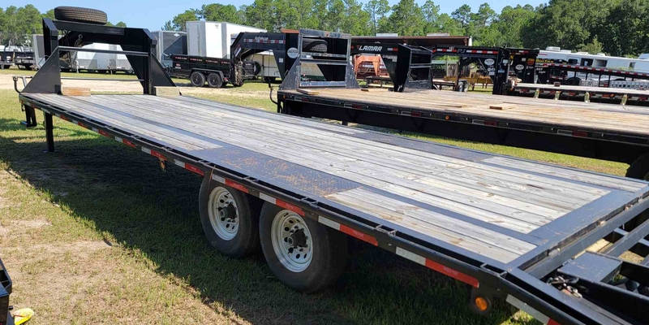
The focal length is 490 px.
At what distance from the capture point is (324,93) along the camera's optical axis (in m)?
9.70

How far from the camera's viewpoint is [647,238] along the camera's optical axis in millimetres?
3389

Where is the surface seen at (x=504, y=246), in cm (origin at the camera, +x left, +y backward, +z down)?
(-92, -252, 43)

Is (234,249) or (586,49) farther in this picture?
(586,49)

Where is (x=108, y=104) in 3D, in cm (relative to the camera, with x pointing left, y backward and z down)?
(343, -785, -92)

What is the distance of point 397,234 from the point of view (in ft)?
8.82

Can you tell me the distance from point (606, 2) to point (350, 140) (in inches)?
3254

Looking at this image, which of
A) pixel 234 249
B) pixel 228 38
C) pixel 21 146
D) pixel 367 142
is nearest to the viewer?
pixel 234 249

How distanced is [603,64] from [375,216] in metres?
40.3

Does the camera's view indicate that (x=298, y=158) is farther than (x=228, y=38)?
No

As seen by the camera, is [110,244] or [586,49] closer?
[110,244]

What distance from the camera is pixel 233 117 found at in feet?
23.1

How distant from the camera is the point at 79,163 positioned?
7898mm

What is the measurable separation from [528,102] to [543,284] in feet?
24.9

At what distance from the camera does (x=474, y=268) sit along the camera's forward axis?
231 centimetres

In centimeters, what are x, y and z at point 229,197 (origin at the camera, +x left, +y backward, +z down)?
(83, -429, 31)

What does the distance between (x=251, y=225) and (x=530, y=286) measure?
2414mm

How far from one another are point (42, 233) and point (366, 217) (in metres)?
3.67

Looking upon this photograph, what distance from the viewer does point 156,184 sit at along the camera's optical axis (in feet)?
22.7

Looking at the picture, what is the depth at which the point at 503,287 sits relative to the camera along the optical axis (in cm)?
219

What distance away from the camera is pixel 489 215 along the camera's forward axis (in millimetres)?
2982

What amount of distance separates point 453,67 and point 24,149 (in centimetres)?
3761

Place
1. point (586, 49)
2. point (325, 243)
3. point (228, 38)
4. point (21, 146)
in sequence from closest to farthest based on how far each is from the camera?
point (325, 243), point (21, 146), point (228, 38), point (586, 49)
